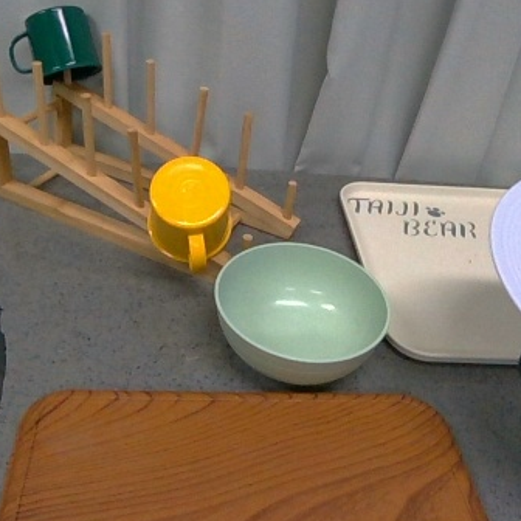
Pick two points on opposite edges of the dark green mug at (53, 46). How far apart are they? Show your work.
True size ≈ 7.4 cm
Opposite edges: (48, 8), (58, 79)
Size in the image = √((58 - 48)² + (79 - 8)²) = 72 px
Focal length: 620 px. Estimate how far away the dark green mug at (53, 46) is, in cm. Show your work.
Depth = focal length × true size / size in the image = 620 × 7.4 / 72 = 63.7 cm
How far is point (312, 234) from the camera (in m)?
0.660
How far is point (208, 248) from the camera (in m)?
0.539
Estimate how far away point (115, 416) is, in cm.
43.3
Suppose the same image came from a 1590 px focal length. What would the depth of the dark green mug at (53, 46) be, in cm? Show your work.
Depth = focal length × true size / size in the image = 1590 × 7.4 / 72 = 163.4 cm
